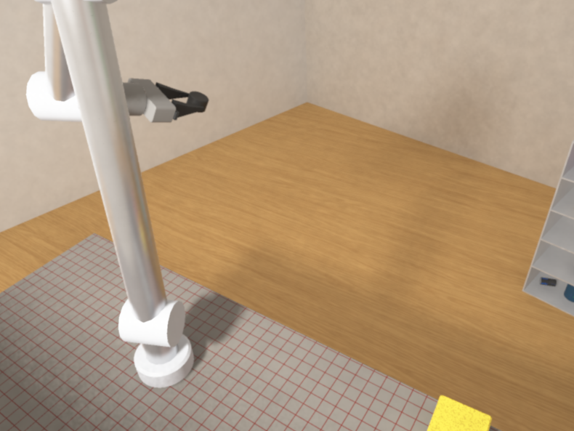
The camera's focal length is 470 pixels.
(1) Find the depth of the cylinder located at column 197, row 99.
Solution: Roughly 79.9 cm from the viewpoint.
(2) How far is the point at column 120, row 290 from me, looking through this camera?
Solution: It's about 91.1 cm away.
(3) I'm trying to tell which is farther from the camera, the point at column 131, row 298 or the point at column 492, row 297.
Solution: The point at column 492, row 297 is further.
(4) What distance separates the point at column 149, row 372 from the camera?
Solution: It's roughly 71.2 cm from the lens.
